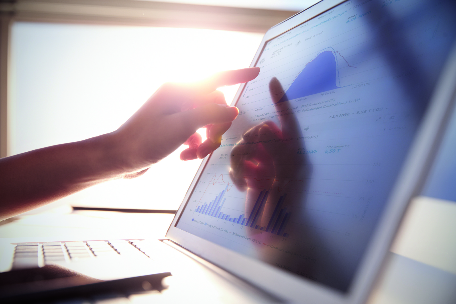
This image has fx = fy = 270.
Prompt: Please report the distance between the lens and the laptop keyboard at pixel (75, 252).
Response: Around 275 mm.

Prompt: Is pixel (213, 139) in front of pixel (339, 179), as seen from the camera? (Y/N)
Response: N

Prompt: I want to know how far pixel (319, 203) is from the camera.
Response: Maybe 231 mm.

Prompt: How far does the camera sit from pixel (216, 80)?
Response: Around 316 mm.

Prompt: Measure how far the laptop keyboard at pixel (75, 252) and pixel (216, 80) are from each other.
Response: Just about 234 mm.

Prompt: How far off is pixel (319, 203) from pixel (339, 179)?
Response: Somewhere around 26 mm.

